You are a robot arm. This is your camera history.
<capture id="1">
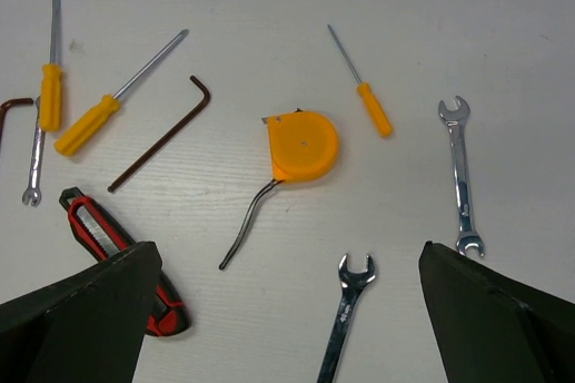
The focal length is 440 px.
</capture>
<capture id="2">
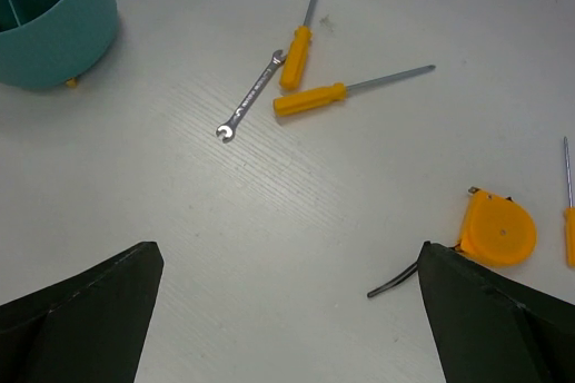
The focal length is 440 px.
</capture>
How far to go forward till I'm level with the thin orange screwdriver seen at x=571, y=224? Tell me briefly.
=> 139 mm forward.
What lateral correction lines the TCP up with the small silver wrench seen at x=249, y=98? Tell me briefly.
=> That's 36 mm to the left.
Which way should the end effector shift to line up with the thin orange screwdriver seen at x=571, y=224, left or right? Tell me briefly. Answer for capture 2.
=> Right, as far as I can tell.
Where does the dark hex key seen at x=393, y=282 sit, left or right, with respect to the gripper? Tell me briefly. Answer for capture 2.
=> Going by the photo, right.
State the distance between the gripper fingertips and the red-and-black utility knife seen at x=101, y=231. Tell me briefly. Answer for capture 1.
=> The red-and-black utility knife seen at x=101, y=231 is 258 mm away.
